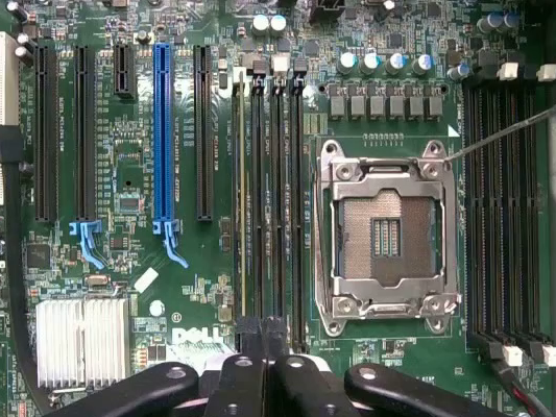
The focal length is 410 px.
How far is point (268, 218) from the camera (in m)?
0.215
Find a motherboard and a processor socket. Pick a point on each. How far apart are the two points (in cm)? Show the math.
Motherboard: pixel (241, 131), depth ≈ 21.4 cm
Processor socket: pixel (385, 252), depth ≈ 21.6 cm
Difference across the image ≈ 9.9 cm
Depth difference = 21.6 - 21.4 = 0.2 cm
Distance = √(difference across the image² + depth difference²) = √(9.9² + 0.2²) = 9.9 cm
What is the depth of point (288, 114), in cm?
21.7
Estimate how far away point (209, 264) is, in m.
0.216
